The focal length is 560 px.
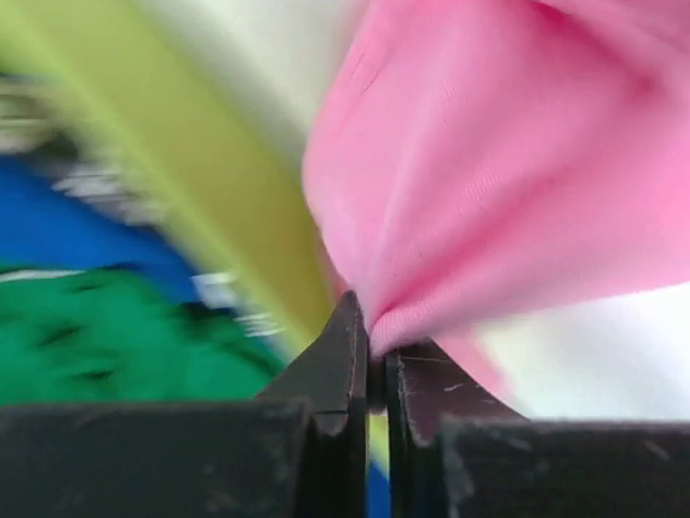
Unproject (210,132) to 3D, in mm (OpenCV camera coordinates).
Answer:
(-51, -48, 212)

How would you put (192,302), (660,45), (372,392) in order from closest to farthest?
1. (372,392)
2. (660,45)
3. (192,302)

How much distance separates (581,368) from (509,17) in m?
0.151

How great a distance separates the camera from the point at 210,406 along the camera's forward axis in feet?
0.116

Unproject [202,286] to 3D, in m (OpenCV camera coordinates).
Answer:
(-0.068, 0.013, 0.274)

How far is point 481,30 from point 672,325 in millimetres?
133

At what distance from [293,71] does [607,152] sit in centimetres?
12.8

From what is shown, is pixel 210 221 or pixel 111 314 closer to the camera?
pixel 210 221

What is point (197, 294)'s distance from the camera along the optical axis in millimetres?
278

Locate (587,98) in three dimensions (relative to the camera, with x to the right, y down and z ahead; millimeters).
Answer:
(71, -47, 157)

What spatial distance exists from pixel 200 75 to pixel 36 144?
0.074m

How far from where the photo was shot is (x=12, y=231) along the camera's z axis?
250 mm

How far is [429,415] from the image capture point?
0.234ft

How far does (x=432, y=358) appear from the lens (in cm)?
9.7

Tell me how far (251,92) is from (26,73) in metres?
0.119

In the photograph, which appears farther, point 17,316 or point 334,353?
point 17,316

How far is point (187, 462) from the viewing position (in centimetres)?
3.3

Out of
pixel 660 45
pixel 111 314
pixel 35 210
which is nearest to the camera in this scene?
pixel 660 45

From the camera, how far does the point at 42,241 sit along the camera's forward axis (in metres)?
0.258

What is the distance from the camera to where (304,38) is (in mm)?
214

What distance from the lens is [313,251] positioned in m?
0.221

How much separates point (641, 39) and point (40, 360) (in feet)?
1.132
